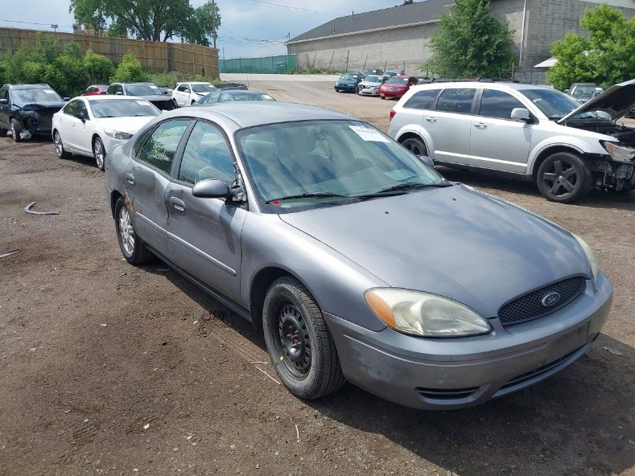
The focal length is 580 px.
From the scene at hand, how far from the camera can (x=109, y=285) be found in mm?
5348

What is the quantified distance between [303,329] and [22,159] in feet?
42.0

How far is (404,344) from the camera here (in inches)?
108

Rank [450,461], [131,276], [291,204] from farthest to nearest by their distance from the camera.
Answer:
[131,276]
[291,204]
[450,461]

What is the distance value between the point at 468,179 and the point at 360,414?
26.3 feet

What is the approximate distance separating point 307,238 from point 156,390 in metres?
1.38

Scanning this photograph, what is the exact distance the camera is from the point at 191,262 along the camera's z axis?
431 cm

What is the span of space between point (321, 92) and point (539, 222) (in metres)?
38.6

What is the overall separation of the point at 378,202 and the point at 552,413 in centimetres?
161

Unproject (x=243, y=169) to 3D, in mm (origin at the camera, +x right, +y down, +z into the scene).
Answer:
(-491, -457, 3841)

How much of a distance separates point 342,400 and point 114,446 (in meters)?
1.28

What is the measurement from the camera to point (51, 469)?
9.51 ft

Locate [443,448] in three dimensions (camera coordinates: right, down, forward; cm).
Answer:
(65, 109, 298)

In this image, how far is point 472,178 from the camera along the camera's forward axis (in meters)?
10.6

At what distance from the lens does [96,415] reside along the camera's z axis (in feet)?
11.0

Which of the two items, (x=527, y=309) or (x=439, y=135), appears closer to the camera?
(x=527, y=309)

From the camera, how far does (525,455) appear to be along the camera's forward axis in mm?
2904

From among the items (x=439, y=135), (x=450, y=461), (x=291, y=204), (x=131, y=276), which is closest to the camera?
(x=450, y=461)

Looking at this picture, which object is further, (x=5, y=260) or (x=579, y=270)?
(x=5, y=260)

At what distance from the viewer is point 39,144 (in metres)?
16.7

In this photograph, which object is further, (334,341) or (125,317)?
(125,317)

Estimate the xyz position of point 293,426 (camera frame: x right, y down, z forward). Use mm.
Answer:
(-133, 1044, 3191)

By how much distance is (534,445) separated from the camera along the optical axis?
2.99 m
